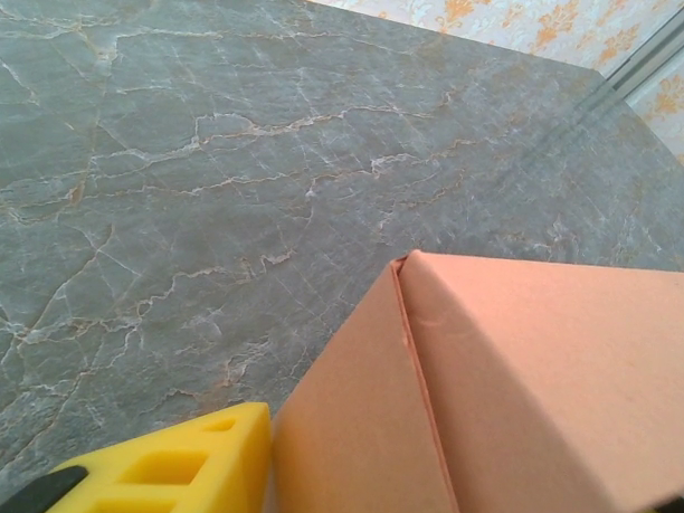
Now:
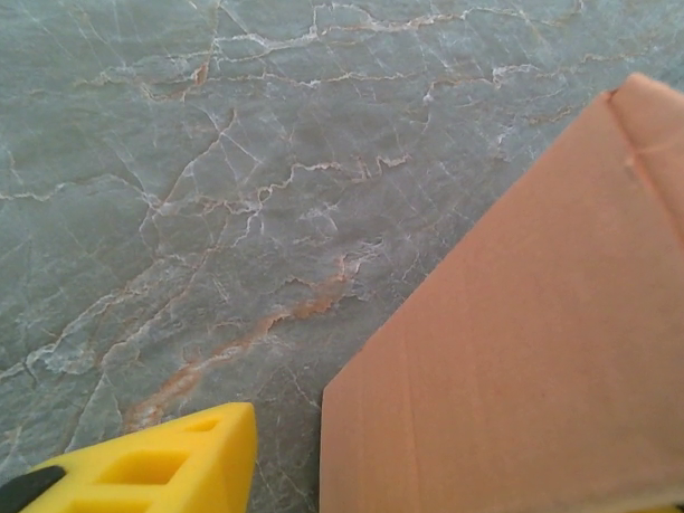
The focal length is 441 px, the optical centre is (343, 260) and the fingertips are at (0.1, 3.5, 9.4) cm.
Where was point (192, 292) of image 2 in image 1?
[62, 423]
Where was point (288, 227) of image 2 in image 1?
[170, 338]
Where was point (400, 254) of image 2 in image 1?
[287, 350]
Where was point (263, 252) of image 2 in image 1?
[142, 367]
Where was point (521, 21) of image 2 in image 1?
[395, 116]
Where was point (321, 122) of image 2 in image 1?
[204, 228]
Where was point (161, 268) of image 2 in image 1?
[26, 402]
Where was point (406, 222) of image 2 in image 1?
[292, 317]
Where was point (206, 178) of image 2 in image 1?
[80, 298]
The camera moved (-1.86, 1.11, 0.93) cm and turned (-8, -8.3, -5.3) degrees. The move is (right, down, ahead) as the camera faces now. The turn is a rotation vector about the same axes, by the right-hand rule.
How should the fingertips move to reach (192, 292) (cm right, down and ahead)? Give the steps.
Same point in image 1: (62, 423)
Lens distortion: small
Corrected for the turn = (62, 423) rotated by (8, 8.3, 5.3) degrees = (143, 326)
Shift in x = 143 - 192 = -49 px
Pixels from centre = 143 - 343 = -200 px
Depth = (focal length * move right - pixels from centre * move ahead) / shift = (441 * (-1.86) - (-200) * 0.93) / (-49) = (-820.26 - (-186)) / (-49) = -634.26 / (-49) = 12.9 cm
Right of the camera = (x - centre x) * depth / focal length = (192 - 343) * 12.9 / 441 = -4.4 cm
Down from the camera = (y - centre y) * depth / focal length = (292 - 260) * 12.9 / 441 = 0.9 cm
Offset = (right, down, depth) - fingertips = (-4.4, 0.9, 12.9) - (0.1, 3.5, 9.4) = (-4.5, -2.6, 3.5) cm
Between the fingers? no
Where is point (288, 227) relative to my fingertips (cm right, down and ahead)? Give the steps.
Same point in image 1: (170, 338)
Lens distortion: small
Corrected for the turn = (170, 338) rotated by (8, 8.3, 5.3) degrees = (239, 261)
Shift in x = 239 - 288 = -49 px
Pixels from centre = 239 - 343 = -104 px
Depth = (focal length * move right - pixels from centre * move ahead) / shift = (441 * (-1.86) - (-104) * 0.93) / (-49) = (-820.26 - (-96.72)) / (-49) = -723.54 / (-49) = 14.8 cm
Right of the camera = (x - centre x) * depth / focal length = (288 - 343) * 14.8 / 441 = -1.8 cm
Down from the camera = (y - centre y) * depth / focal length = (227 - 260) * 14.8 / 441 = -1.1 cm
Offset = (right, down, depth) - fingertips = (-1.8, -1.1, 14.8) - (0.1, 3.5, 9.4) = (-1.9, -4.6, 5.4) cm
Between the fingers? no
